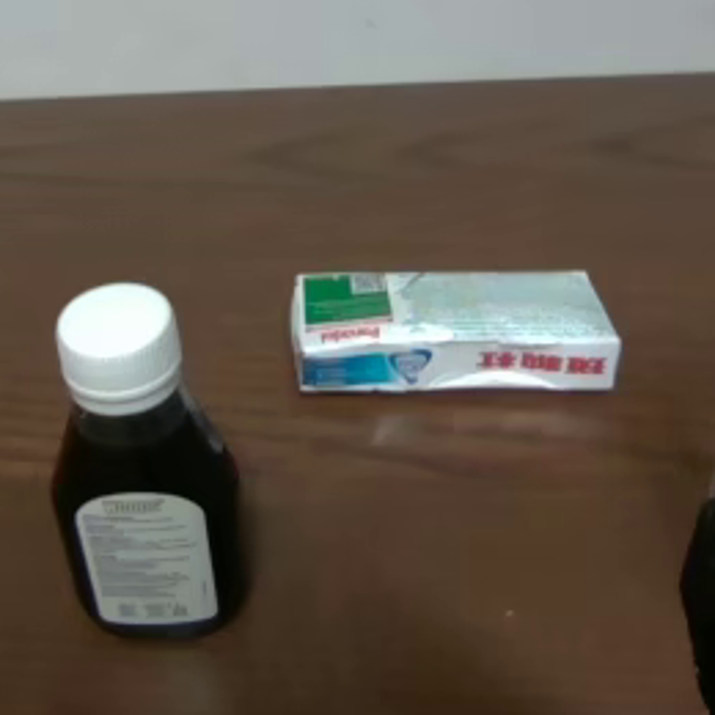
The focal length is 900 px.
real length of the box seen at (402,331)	12.0 cm
